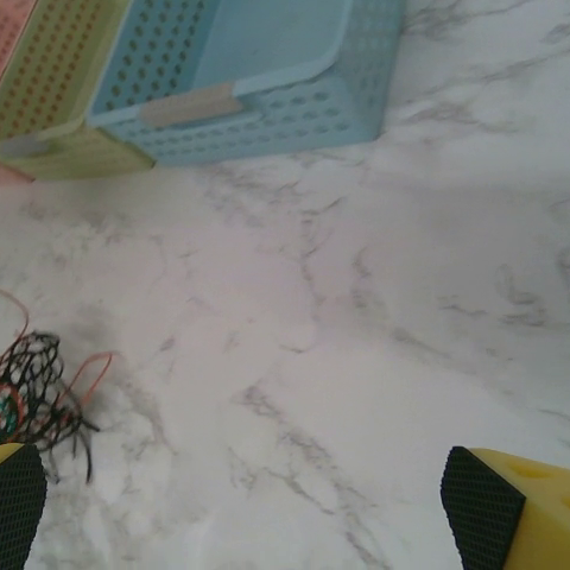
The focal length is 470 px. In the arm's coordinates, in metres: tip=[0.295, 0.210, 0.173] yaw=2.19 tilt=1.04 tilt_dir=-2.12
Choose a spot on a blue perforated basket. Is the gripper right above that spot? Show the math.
Blue perforated basket: at (242, 50)
Where the gripper would land: (440, 498)
Offset right in the picture ≈ -0.097 m
Offset up in the picture ≈ 0.358 m
Picture right, in the arm's axes = (cos(yaw), sin(yaw)) = (cos(2.19), sin(2.19)) = (-0.580, 0.814)
Picture up, in the arm's axes = (-sin(yaw), cos(yaw)) = (-0.814, -0.580)
Move = offset right × picture right + offset up × picture up = -0.097 × (-0.580, 0.814) + 0.358 × (-0.814, -0.580) = (-0.235, -0.287) m
Goal = tip + move = (0.295, 0.210) + (-0.235, -0.287) = (0.060, -0.077) m
Distance to move = √((-0.235)² + (-0.287)²) = 0.371 m
Lined up (within 0.02 m)? 0.371 ≥ 0.02, so no
